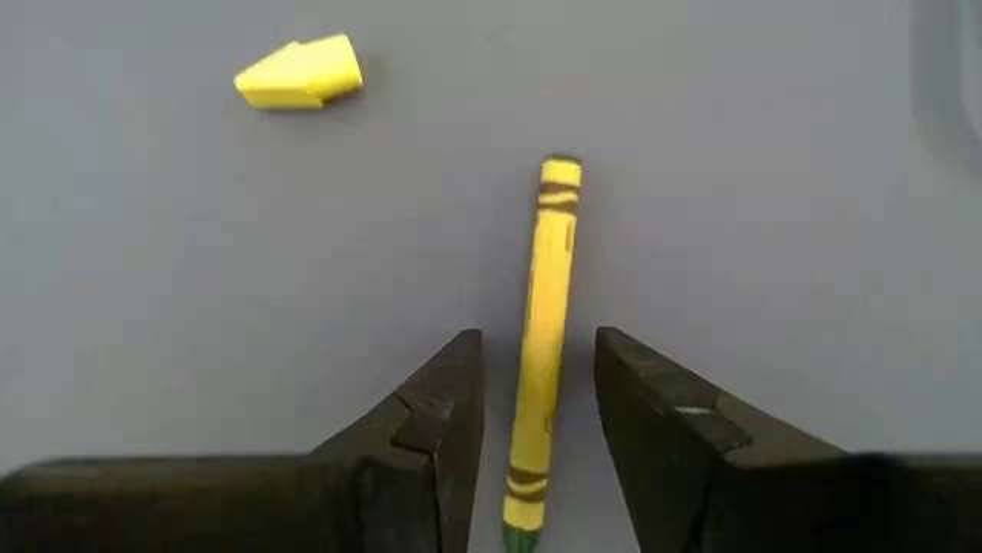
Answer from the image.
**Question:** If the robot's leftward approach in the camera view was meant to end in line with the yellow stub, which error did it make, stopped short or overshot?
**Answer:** stopped short

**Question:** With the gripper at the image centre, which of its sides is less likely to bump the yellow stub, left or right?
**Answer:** right

